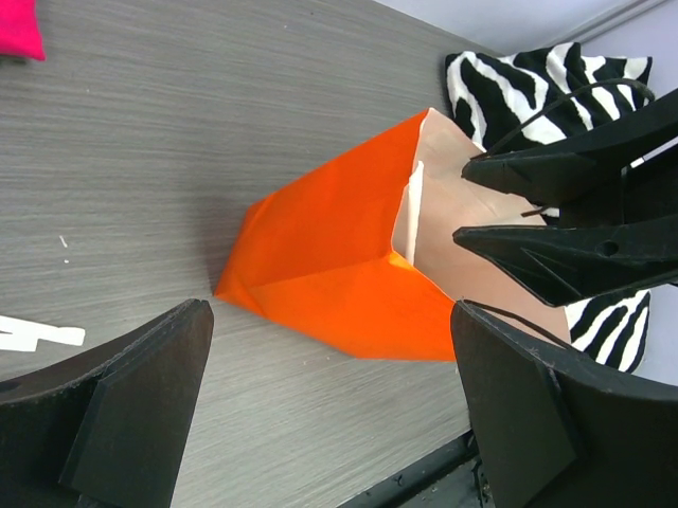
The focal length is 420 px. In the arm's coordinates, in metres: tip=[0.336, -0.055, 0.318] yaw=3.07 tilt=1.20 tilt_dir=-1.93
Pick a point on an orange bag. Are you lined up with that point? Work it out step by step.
Orange bag: at (328, 251)
Spot straight below the gripper: (140, 334)
Error right in the image ~ 0.072 m
Error up in the image ~ 0.051 m
Image right, in the arm's axes = (cos(yaw), sin(yaw)) = (cos(3.07), sin(3.07)) = (-0.997, 0.072)
Image up, in the arm's axes = (-sin(yaw), cos(yaw)) = (-0.072, -0.997)
Move = error right * image right + error up * image up = 0.072 * (-0.997, 0.072) + 0.051 * (-0.072, -0.997) = (-0.075, -0.046) m
New position = tip + move = (0.336, -0.055) + (-0.075, -0.046) = (0.261, -0.101) m
Distance to move = sqrt((-0.075)**2 + (-0.046)**2) = 0.088 m
Lined up (within 0.02 m)? 0.088 >= 0.02, so no
